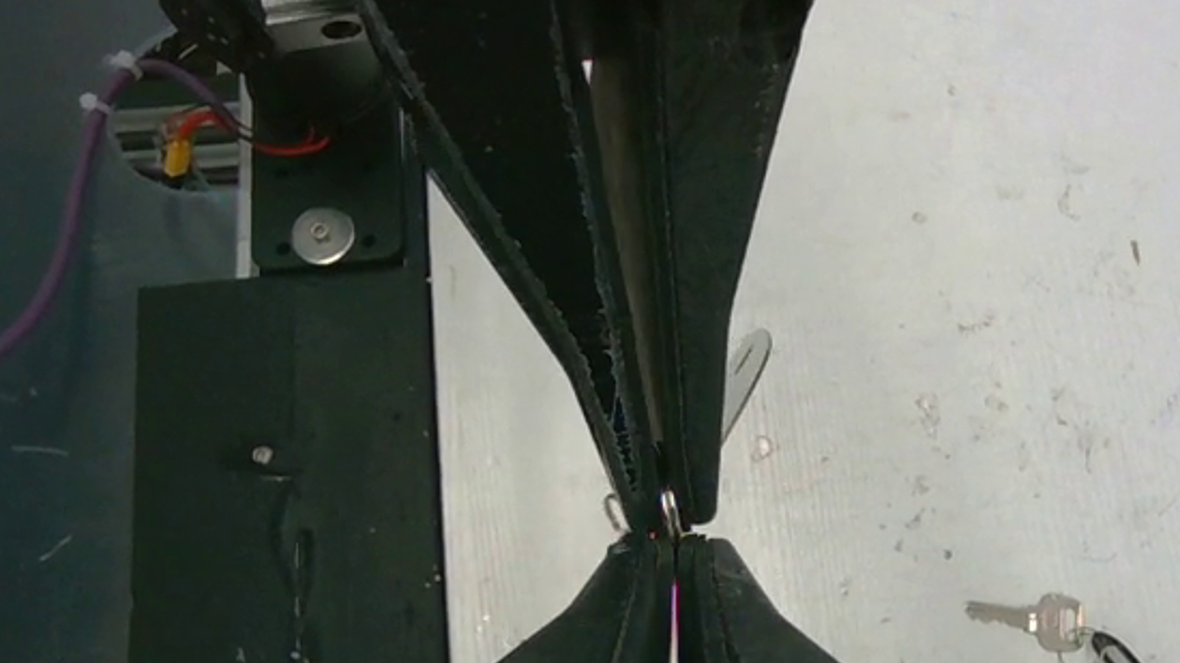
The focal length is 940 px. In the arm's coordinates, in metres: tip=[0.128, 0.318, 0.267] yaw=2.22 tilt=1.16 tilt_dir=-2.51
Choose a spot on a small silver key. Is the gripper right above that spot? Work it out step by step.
Small silver key: at (1048, 621)
Spot straight below the gripper: (671, 552)
Gap right in the image ≈ 0.172 m
Gap up in the image ≈ 0.013 m, after correcting for the viewing angle (in raw pixels, the point is below the landing spot)
Image right, in the arm's axes = (cos(yaw), sin(yaw)) = (cos(2.22), sin(2.22)) = (-0.605, 0.797)
Image up, in the arm's axes = (-sin(yaw), cos(yaw)) = (-0.797, -0.605)
Move = gap right × image right + gap up × image up = 0.172 × (-0.605, 0.797) + 0.013 × (-0.797, -0.605) = (-0.114, 0.129) m
Goal = tip + move = (0.128, 0.318) + (-0.114, 0.129) = (0.014, 0.447) m
Length of the move = √((-0.114)² + 0.129²) = 0.172 m
Lined up (within 0.02 m)? 0.172 ≥ 0.02, so no
